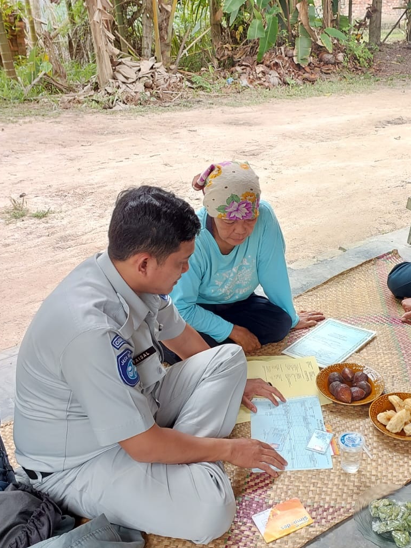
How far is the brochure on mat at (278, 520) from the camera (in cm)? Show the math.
Edge pixels: (258, 531), (305, 509)
Actual span ≈ 16.9 cm
Span in the image = √((305 - 258)² + (531 - 509)²) = 52 px
Focal length ≈ 550 px
Distance = focal length × actual span / span in the image = 550 × 16.9 / 52 = 178.8 cm
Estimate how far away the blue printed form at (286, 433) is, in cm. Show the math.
Edge pixels: (250, 430), (325, 430)
Actual span ≈ 29.3 cm
Span in the image = 325 - 250 = 75 px
Distance = focal length × actual span / span in the image = 550 × 29.3 / 75 = 214.9 cm
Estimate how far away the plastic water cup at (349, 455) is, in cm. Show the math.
Edge pixels: (351, 432), (351, 473)
Actual span ≈ 15.1 cm
Span in the image = 473 - 432 = 41 px
Distance = focal length × actual span / span in the image = 550 × 15.1 / 41 = 202.6 cm
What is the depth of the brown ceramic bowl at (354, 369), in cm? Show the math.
Edge pixels: (315, 380), (384, 387)
Actual span ≈ 30.0 cm
Span in the image = √((384 - 315)² + (387 - 380)²) = 69 px
Distance = focal length × actual span / span in the image = 550 × 30.0 / 69 = 239.1 cm
